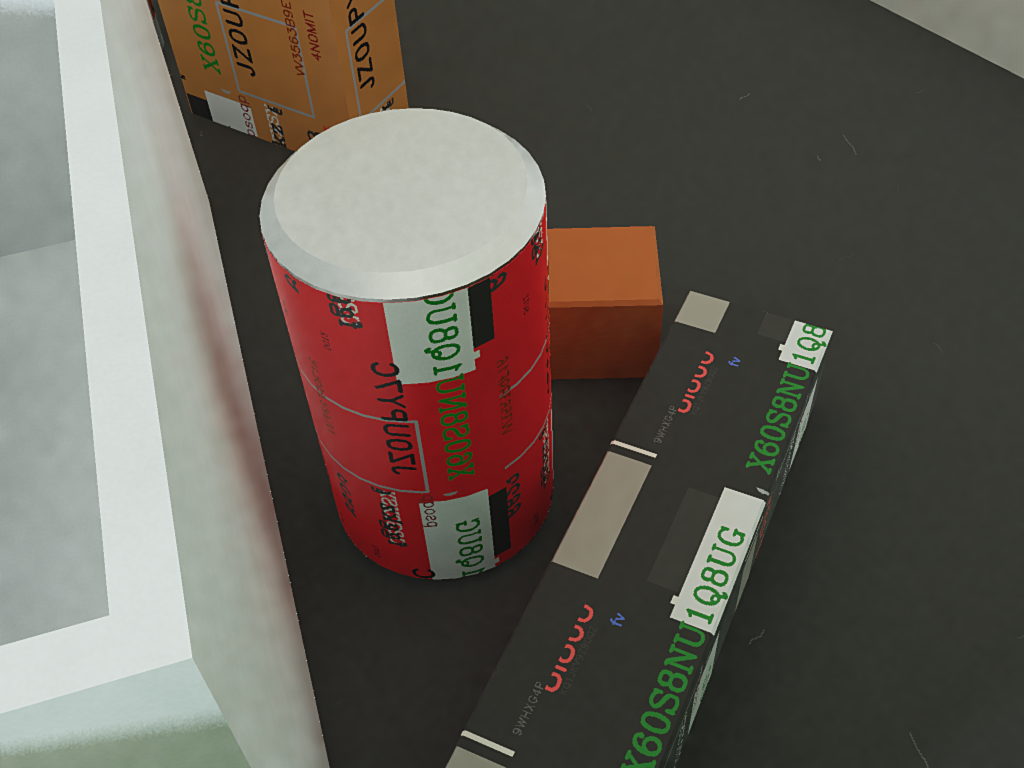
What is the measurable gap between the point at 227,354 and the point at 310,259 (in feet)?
0.286

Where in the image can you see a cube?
(603, 302)

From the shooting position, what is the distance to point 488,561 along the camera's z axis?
1.075 feet

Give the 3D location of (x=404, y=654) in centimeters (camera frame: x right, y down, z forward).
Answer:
(-3.0, 7.5, 32.0)

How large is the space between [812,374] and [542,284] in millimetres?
103

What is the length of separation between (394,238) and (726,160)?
0.785 ft

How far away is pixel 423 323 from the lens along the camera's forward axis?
9.84 inches

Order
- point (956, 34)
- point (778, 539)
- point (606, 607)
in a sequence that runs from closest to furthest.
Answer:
1. point (606, 607)
2. point (778, 539)
3. point (956, 34)

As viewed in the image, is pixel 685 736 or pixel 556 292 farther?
pixel 556 292

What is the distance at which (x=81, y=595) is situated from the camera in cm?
33.2

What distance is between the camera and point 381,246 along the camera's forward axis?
24.9cm

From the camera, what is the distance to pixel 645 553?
0.975 ft

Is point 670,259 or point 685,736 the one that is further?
point 670,259

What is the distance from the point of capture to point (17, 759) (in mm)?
136

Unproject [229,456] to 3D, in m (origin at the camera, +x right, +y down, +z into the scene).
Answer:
(-0.061, 0.016, 0.247)

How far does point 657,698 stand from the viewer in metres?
0.271

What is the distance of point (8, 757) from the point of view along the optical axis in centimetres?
13.5

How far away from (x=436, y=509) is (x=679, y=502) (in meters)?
0.065
